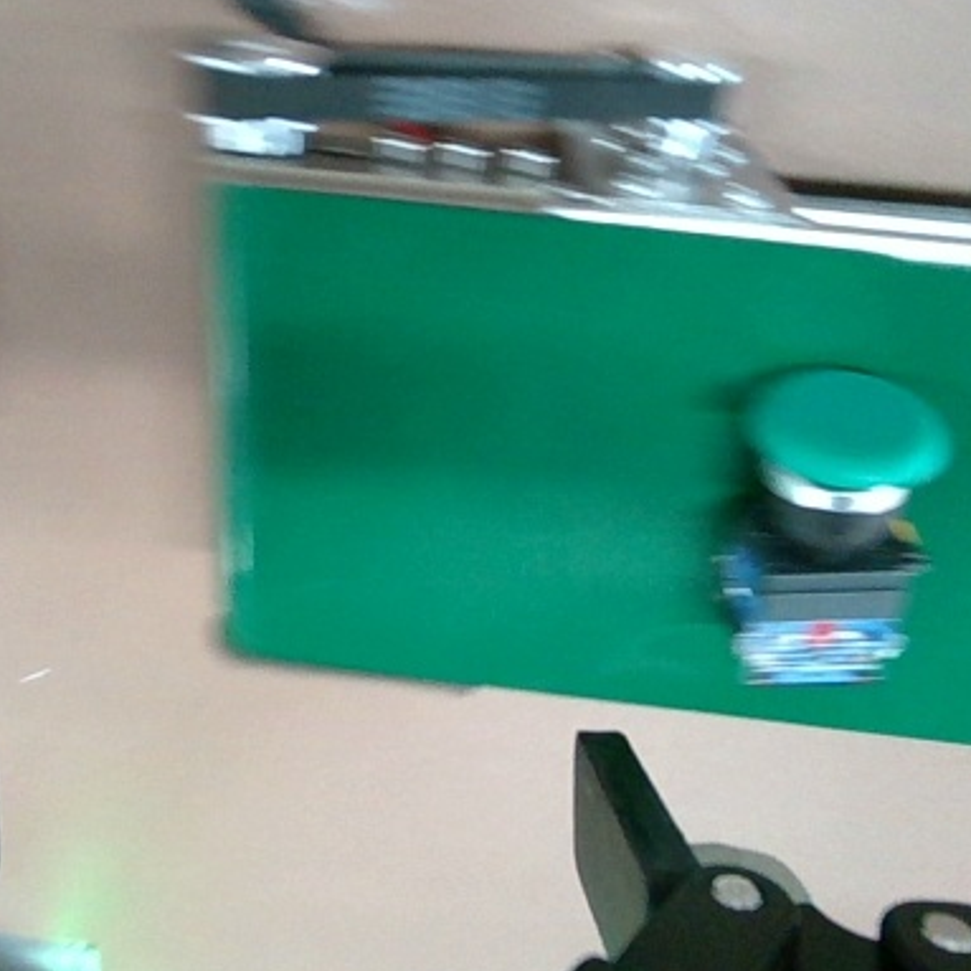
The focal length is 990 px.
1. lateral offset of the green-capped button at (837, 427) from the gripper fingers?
About 4.7 in to the right, I think.
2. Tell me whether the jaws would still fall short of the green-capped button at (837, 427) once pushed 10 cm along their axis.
no
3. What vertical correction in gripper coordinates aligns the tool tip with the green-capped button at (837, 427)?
The gripper should go 1.9 in up.
